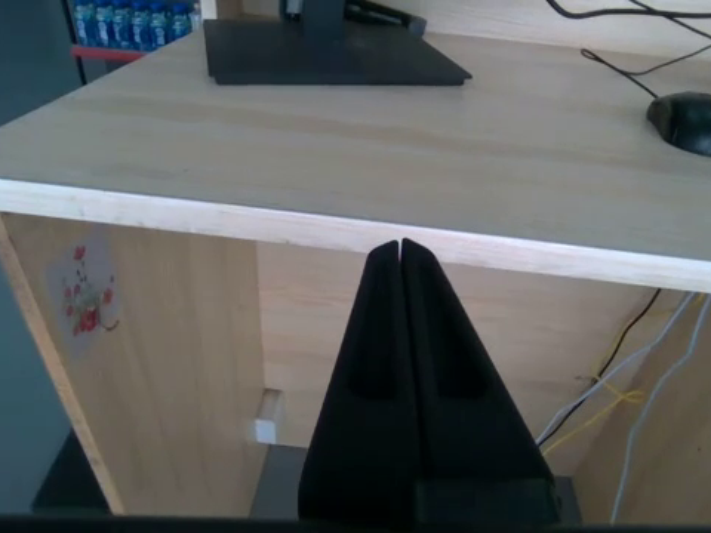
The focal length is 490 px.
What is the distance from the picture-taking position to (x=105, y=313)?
1.115 feet

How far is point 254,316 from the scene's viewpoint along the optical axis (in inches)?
31.12

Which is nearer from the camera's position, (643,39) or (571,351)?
(643,39)

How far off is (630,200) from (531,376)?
72.2 centimetres

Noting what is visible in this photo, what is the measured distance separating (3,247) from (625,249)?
11.76 inches

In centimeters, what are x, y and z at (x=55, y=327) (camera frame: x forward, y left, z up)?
(27.9, 17.2, -3.6)

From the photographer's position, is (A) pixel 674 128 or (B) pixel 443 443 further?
(A) pixel 674 128

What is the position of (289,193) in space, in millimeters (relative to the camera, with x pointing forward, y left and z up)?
(245, 33, 36)

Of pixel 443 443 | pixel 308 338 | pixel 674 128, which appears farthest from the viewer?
pixel 308 338

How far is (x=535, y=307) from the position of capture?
824mm

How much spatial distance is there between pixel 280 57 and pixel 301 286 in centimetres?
44.9

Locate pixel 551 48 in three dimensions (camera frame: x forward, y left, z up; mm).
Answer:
(560, -225, 251)

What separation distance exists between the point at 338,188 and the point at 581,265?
0.414 feet

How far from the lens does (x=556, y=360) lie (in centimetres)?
89.4

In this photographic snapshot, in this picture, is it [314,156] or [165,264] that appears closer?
[314,156]

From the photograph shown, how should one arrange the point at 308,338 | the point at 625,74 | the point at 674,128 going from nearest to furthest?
the point at 674,128, the point at 625,74, the point at 308,338

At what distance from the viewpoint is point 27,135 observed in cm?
27.8

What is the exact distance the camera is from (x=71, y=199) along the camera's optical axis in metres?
0.231

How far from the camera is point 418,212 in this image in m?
0.241

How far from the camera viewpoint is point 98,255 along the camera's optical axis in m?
0.309

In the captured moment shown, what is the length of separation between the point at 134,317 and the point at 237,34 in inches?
10.74

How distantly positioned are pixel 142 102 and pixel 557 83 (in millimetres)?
345

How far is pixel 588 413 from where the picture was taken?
956mm
